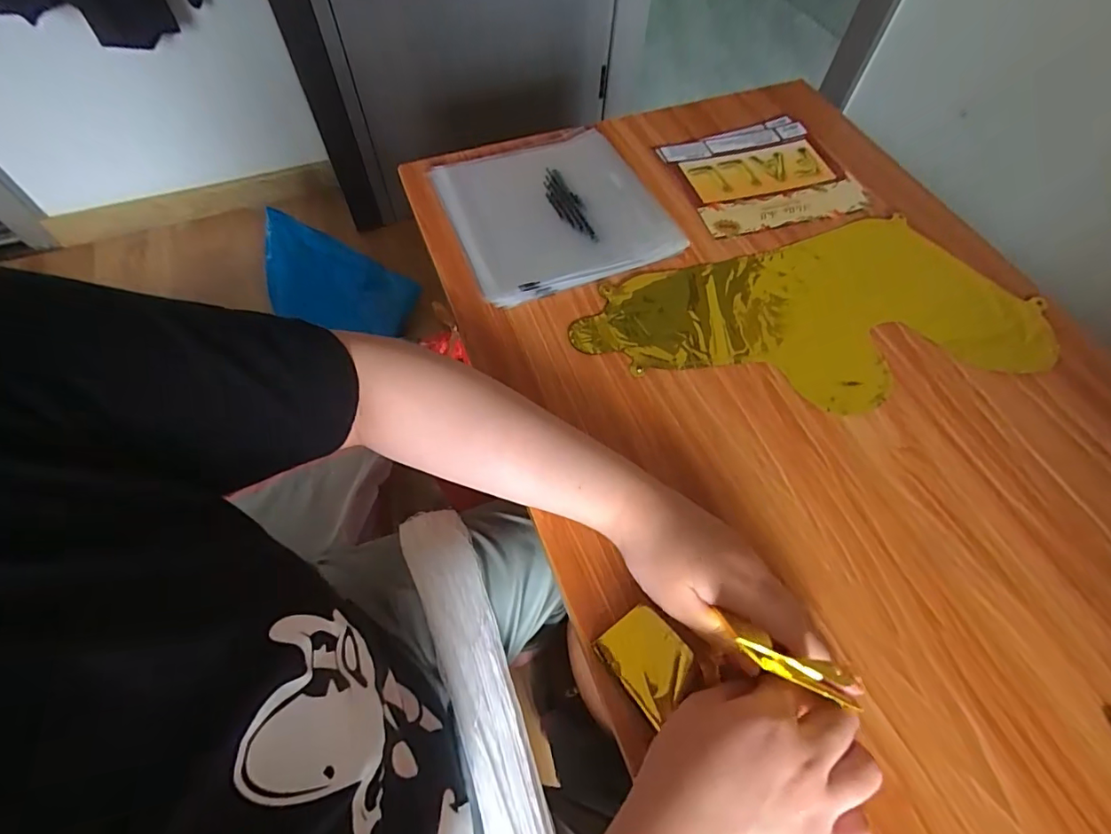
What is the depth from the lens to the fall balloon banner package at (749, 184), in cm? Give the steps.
Edges: (656, 149), (868, 203)
Actual size parallel to the image plane ≈ 24.9 cm
Apparent size = √((868 - 656)² + (203 - 149)²) = 219 px
Focal length ≈ 510 px
Distance from the camera = focal length · actual size / apparent size = 510 · 24.9 / 219 = 58.0 cm
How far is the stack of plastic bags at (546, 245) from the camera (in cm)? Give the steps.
Edges: (463, 250), (651, 193)
Actual size parallel to the image plane ≈ 20.7 cm
Apparent size = √((651 - 463)² + (250 - 193)²) = 196 px
Distance from the camera = focal length · actual size / apparent size = 510 · 20.7 / 196 = 53.9 cm
